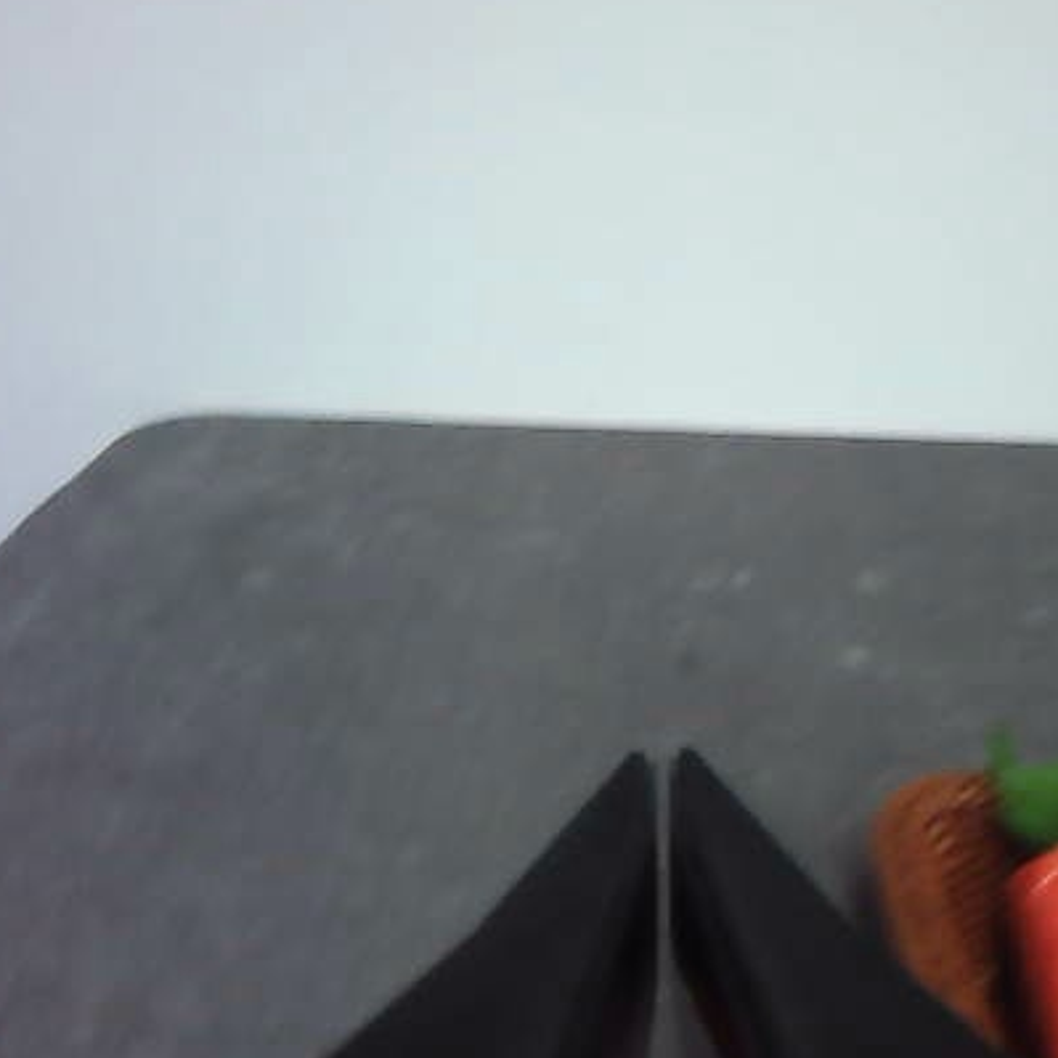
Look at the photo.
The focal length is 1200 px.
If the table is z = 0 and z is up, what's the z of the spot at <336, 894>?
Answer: 0.0 inches
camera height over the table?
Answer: 11.8 inches
